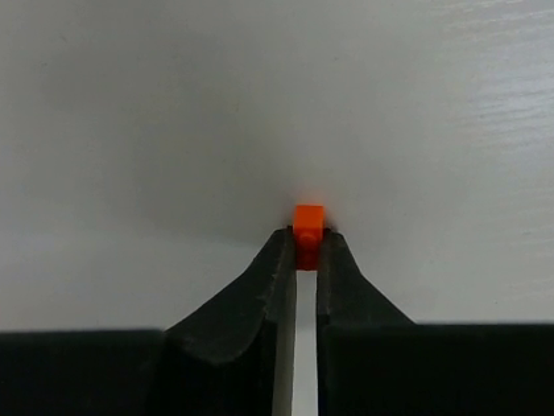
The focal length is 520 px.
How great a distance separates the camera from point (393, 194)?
0.138 metres

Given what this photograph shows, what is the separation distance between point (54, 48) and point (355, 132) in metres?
0.075

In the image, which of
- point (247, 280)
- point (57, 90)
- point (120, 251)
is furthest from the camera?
point (120, 251)

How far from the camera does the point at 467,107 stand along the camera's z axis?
0.120 metres

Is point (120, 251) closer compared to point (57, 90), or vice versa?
point (57, 90)

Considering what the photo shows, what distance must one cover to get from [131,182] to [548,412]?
13.1 centimetres

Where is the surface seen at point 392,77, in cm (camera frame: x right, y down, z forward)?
(2.7, -3.1, 11.8)

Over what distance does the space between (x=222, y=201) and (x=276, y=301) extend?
0.186 ft

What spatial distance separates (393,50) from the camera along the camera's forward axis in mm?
114

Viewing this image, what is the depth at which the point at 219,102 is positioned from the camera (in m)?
0.128

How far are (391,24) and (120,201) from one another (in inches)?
3.48

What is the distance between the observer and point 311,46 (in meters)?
0.117

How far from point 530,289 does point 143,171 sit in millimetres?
119

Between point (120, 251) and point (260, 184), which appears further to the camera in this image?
point (120, 251)

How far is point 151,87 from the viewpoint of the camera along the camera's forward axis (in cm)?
12.8

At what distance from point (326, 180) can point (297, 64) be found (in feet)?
0.108

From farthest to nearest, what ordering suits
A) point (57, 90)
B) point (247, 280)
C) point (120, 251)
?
point (120, 251) → point (57, 90) → point (247, 280)

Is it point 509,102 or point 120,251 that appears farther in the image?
point 120,251

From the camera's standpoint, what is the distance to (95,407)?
0.112ft

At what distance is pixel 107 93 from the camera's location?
0.131 meters

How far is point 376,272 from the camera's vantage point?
0.155 m

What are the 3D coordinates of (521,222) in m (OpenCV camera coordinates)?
(0.068, 0.004, 0.137)

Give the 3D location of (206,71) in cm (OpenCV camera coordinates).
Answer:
(-1.7, -3.2, 12.4)
